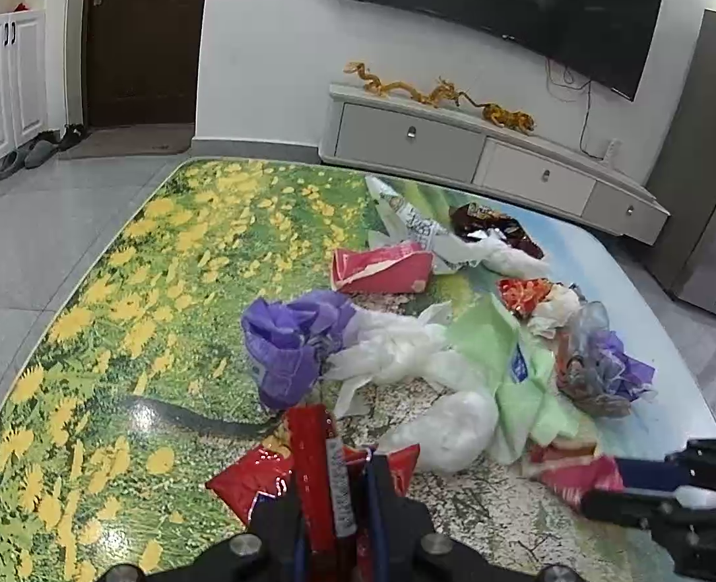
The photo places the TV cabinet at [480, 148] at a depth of 155.5 centimeters.
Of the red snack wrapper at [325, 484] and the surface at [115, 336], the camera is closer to the red snack wrapper at [325, 484].
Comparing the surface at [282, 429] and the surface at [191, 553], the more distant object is the surface at [282, 429].
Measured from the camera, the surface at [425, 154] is 157.1 centimeters away.
